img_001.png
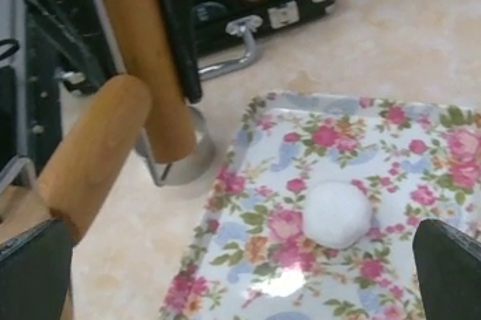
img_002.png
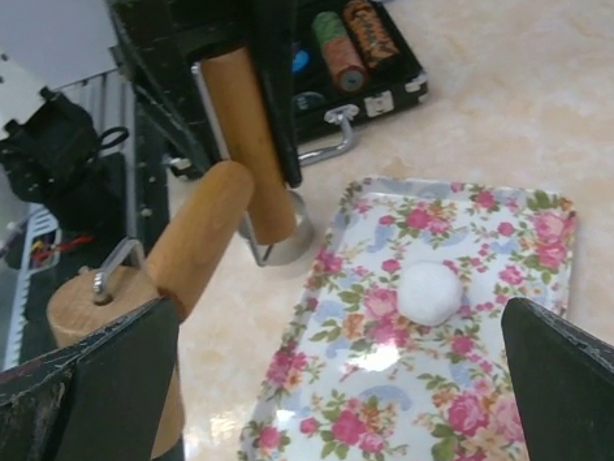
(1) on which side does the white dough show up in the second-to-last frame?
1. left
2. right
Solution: 2
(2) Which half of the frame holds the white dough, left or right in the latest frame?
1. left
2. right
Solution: 2
